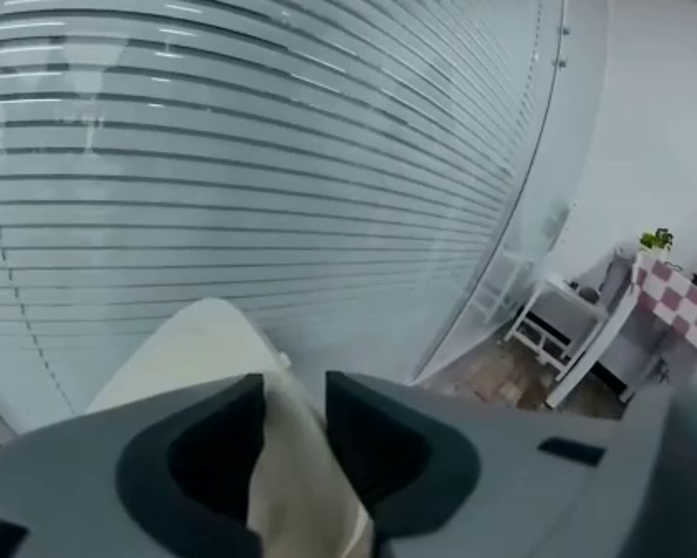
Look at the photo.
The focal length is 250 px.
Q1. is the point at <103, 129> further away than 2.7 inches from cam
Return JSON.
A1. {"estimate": true}

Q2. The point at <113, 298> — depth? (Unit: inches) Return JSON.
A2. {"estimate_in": 7.3}

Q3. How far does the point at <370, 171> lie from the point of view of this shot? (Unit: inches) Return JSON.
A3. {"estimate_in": 11.8}

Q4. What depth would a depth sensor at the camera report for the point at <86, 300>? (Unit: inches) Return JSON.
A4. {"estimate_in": 6.6}

